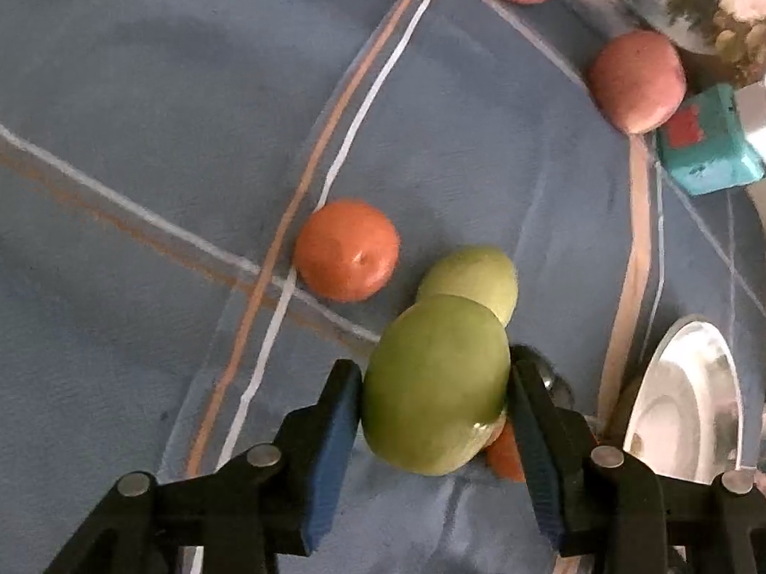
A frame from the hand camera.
the small orange seen at column 347, row 260 how wide
A) 6cm B) 4cm
-> B
So how far away from us is the green mango seen at column 437, row 400 in this picture?
A) 101cm B) 47cm C) 22cm D) 10cm
-> D
How far does the green mango seen at column 437, row 400 sit from the small orange seen at column 347, row 260?
A) 10cm B) 6cm
-> B
